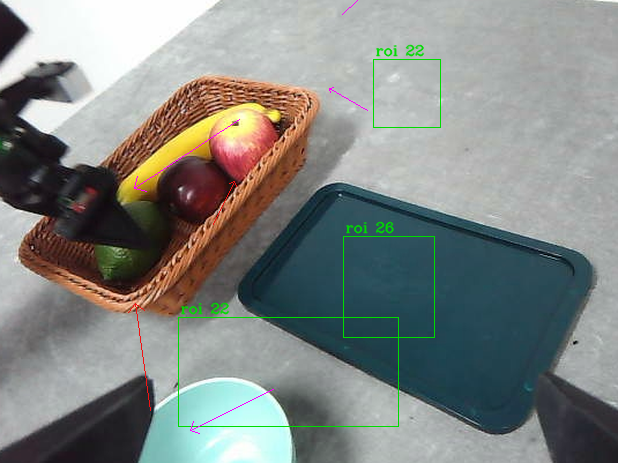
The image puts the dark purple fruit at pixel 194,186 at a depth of 49.0 cm.
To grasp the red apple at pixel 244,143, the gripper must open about 6.7 cm.
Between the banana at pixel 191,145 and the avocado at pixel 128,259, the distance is 14.5 cm.
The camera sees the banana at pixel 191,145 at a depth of 54.8 cm.
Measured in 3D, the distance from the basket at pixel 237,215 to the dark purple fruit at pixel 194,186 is 5.0 cm.
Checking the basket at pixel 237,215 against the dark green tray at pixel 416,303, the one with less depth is the dark green tray.
